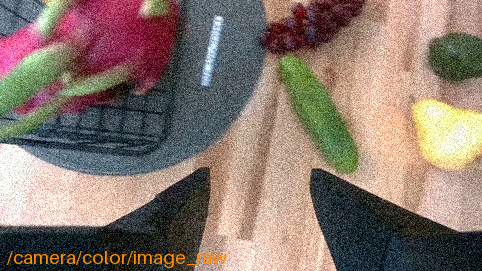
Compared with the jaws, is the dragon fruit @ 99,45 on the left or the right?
Left, no doubt.

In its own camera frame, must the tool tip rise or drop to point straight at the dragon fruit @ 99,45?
The gripper should go up.

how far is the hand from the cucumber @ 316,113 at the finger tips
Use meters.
0.19 m from the fingertips.

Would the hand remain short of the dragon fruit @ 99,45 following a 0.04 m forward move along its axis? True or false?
True.

